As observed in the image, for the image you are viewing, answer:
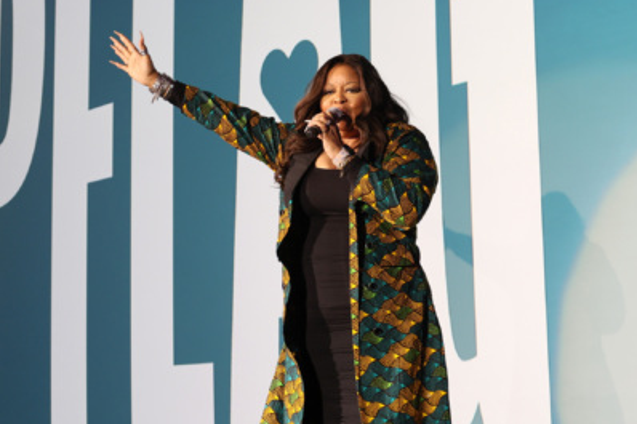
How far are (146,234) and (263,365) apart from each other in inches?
36.5

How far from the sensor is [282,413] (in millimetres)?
2351

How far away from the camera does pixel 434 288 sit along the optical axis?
3760mm

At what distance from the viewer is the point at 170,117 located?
4835 millimetres

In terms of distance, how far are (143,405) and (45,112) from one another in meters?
1.59

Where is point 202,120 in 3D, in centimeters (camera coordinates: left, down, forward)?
(26, -20, 254)

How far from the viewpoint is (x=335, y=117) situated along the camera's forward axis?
2237mm

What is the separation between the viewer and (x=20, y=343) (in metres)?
5.41

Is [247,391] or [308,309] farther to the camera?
[247,391]

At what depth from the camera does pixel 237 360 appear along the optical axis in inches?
171

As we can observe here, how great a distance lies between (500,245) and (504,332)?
0.90 ft

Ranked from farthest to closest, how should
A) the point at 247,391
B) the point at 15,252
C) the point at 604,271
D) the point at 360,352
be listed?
the point at 15,252 → the point at 247,391 → the point at 604,271 → the point at 360,352

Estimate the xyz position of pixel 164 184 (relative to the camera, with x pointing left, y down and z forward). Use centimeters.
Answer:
(65, -11, 479)

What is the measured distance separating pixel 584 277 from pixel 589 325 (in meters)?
0.14

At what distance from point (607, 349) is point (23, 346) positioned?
305 cm

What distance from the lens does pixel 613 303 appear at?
3.36 m

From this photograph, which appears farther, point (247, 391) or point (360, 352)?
point (247, 391)

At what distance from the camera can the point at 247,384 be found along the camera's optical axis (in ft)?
14.1

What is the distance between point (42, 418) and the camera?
17.2 ft

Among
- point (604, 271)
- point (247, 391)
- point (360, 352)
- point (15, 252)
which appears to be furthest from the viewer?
point (15, 252)

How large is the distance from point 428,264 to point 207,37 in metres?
1.52

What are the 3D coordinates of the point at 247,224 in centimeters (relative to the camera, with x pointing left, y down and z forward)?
(28, 5, 442)
